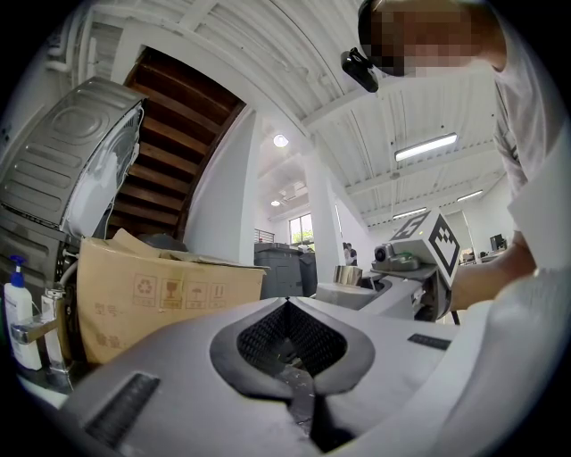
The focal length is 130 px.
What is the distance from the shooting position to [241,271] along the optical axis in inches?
15.51

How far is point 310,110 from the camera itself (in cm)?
146.2

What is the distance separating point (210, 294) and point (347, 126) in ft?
7.937

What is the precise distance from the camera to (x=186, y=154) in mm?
1380

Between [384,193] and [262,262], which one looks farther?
[384,193]

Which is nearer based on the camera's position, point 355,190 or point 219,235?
point 219,235

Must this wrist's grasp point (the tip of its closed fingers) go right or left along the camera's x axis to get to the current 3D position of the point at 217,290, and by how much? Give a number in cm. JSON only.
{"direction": "left", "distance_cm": 19.5}

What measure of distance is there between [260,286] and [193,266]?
0.237 metres

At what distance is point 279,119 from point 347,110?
2.871 ft

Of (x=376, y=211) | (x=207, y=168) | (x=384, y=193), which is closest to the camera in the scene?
(x=207, y=168)

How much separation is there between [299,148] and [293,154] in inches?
19.96

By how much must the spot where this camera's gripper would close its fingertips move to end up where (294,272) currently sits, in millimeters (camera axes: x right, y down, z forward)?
(74, 350, 1060)

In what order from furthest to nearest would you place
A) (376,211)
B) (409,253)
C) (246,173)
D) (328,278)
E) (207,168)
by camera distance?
(376,211)
(207,168)
(328,278)
(246,173)
(409,253)

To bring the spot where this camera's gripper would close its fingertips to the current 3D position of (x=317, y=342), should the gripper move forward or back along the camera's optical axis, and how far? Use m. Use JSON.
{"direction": "back", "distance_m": 0.045}

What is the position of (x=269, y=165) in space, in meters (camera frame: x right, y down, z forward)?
(-0.310, -1.217, 2.482)

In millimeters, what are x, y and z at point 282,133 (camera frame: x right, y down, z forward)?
(-43, -1209, 1517)

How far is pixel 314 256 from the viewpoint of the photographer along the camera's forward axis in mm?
1583

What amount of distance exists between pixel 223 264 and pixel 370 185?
10.784 feet

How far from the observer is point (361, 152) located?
2.049 meters

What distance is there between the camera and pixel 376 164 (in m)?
2.277

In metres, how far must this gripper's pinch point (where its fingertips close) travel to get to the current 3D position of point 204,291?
0.310

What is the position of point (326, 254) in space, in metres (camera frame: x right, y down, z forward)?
(0.408, 0.268, 1.286)

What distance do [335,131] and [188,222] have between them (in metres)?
2.827

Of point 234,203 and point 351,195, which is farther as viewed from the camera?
point 351,195

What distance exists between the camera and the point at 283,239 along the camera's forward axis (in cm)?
390.8

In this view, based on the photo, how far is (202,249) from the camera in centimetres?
115.6

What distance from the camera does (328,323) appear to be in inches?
2.40
